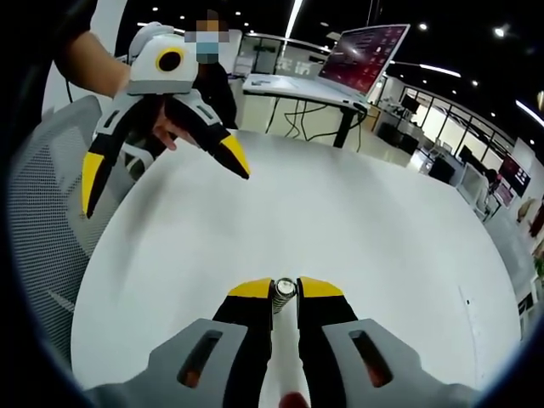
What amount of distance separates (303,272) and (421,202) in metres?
0.40

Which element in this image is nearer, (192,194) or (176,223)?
(176,223)

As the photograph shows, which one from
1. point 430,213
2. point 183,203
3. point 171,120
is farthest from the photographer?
point 430,213

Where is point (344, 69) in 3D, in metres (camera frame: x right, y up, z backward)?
(0.178, 0.360, -0.374)

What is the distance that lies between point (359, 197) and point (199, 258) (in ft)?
0.93

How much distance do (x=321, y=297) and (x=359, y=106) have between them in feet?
1.13

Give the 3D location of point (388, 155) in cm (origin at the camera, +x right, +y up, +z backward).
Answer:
(237.8, 97.1, -333.0)

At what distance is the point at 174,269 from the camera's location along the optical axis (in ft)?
0.49

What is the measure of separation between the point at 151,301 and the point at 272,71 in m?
5.93

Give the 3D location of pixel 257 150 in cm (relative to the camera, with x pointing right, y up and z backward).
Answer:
(-4.7, 10.5, -36.8)

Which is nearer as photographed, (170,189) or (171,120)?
(171,120)

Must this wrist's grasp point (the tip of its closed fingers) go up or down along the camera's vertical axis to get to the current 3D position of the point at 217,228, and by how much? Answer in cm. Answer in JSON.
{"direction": "up", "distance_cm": 2.9}

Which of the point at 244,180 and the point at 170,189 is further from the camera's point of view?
the point at 244,180

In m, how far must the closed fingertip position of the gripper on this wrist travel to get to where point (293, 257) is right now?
0.07

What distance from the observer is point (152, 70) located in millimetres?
105

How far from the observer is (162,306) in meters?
0.12

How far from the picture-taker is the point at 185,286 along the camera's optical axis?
0.14 metres

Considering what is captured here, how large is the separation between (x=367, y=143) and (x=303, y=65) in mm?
3168

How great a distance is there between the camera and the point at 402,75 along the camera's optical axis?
3769mm

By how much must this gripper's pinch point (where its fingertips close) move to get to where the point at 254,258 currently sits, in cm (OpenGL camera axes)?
(-3.0, 0.0, -5.7)

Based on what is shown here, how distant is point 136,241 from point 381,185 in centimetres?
46.6

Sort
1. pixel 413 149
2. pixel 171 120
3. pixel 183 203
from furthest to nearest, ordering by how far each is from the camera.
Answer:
pixel 413 149
pixel 183 203
pixel 171 120

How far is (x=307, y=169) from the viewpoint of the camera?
350 mm

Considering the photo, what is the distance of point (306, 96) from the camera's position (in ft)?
0.97

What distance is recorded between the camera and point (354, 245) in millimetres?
223

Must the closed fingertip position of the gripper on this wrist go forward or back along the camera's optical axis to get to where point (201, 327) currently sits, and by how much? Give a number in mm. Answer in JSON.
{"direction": "back", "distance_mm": 74}

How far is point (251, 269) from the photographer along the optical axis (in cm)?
17.3
